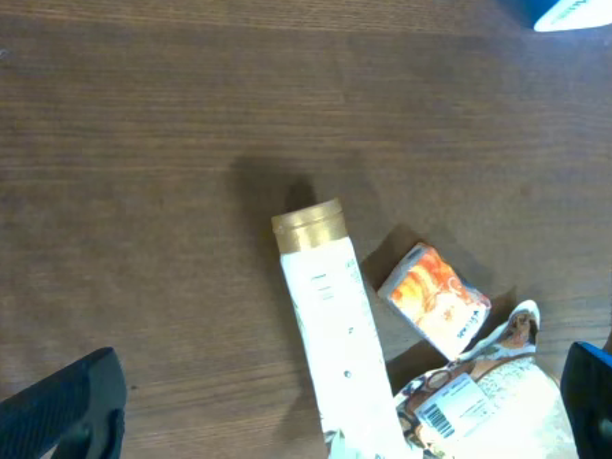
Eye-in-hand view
Query: Move the jaws to point at the barcode at (x=434, y=417): how far each way?
Result: To center the barcode at (x=434, y=417) on the tool axis, the gripper moves 64 mm right and 200 mm down.
Query: From the wrist camera view, how far is the gold cap from the fingertips?
Result: The gap between the jaw tips and the gold cap is about 194 mm.
Query: How far must I push the gripper forward so the fingertips line up with the barcode at (x=434, y=417)?
Result: The fingertips would draw even with the barcode at (x=434, y=417) after a forward move of 151 mm.
